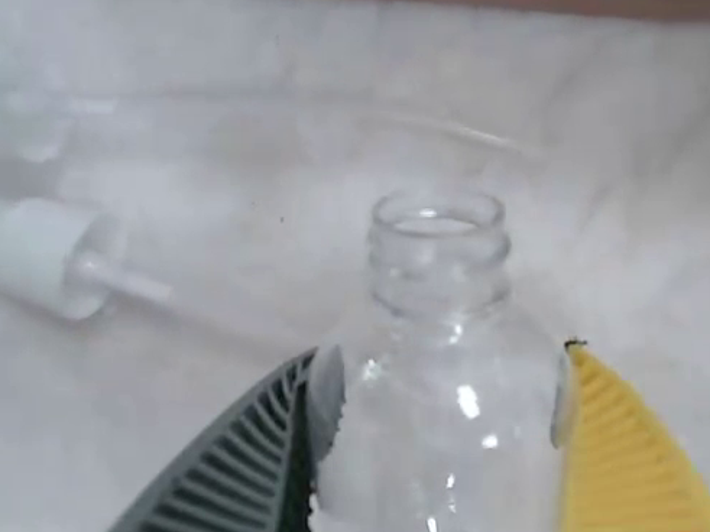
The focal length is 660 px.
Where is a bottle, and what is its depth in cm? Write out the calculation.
Location: (437, 402)
Endpoints: (308, 401), (566, 401)
Apparent size = 566 - 308 = 258 px
Physical size ≈ 5.1 cm
Distance from the camera = focal length * physical size / apparent size = 660 * 5.1 / 258 = 13.0 cm
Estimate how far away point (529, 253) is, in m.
0.14
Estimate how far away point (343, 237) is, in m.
0.14
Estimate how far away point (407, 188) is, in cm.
13.7
